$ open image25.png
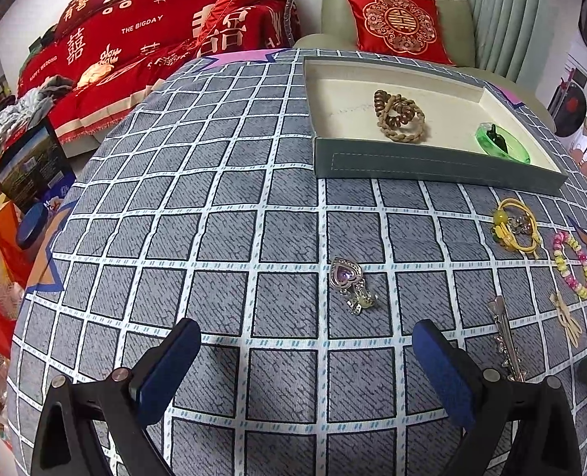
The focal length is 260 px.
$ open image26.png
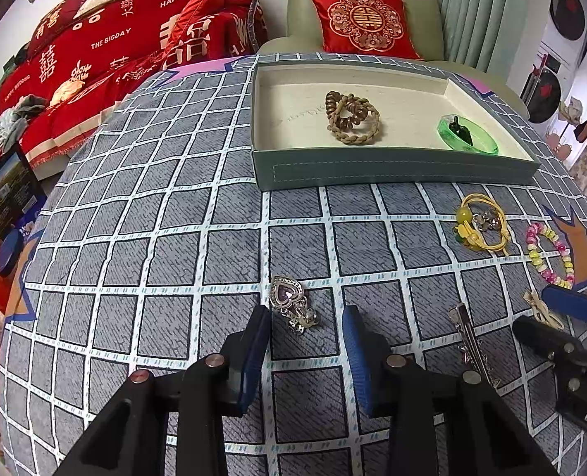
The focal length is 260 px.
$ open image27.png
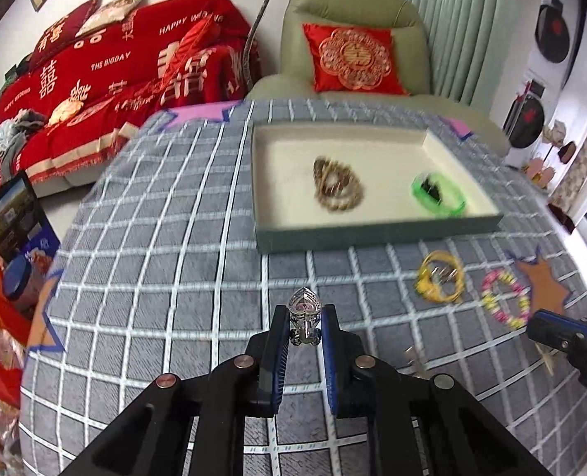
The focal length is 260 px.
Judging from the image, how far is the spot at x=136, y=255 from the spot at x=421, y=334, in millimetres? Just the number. 270
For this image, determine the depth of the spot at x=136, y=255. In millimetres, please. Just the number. 220
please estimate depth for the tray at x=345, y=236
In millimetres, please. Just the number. 217
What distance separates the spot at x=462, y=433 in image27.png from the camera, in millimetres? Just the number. 36
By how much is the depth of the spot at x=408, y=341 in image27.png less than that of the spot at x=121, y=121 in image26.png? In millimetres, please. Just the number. 90
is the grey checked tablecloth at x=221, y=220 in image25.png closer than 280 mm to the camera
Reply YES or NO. YES
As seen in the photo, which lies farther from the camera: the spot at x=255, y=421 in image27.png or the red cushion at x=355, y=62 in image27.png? red cushion at x=355, y=62 in image27.png
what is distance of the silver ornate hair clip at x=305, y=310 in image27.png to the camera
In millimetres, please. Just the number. 120
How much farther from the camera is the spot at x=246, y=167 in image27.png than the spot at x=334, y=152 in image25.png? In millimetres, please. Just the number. 155
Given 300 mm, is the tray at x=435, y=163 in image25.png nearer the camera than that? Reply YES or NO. YES
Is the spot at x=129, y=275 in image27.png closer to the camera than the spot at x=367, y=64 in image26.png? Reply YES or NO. YES
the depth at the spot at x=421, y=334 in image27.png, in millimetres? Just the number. 176
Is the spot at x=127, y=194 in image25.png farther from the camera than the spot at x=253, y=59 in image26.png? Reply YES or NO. NO
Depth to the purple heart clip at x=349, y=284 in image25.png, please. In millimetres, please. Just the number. 131
